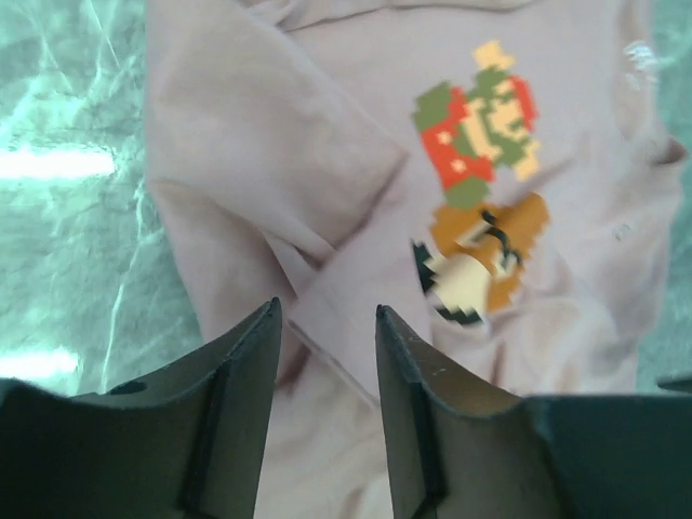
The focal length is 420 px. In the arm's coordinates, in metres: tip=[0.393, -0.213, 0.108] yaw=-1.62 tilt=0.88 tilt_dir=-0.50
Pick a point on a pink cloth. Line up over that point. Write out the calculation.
Pink cloth: pixel (308, 154)
Going straight down, the gripper lands at: (258, 278)
Error right in the picture ≈ 0.028 m
Error up in the picture ≈ 0.067 m
Picture right, in the arm's axes = (cos(yaw), sin(yaw)) = (cos(-1.62), sin(-1.62)) = (-0.049, -0.999)
Picture up, in the arm's axes = (-sin(yaw), cos(yaw)) = (0.999, -0.049)
Move = error right · picture right + error up · picture up = 0.028 · (-0.049, -0.999) + 0.067 · (0.999, -0.049) = (0.066, -0.031) m
Goal = tip + move = (0.393, -0.213) + (0.066, -0.031) = (0.459, -0.244) m
Distance to move = √(0.066² + (-0.031)²) = 0.073 m
Lined up before moving (within 0.02 m)? 0.073 ≥ 0.02, so no
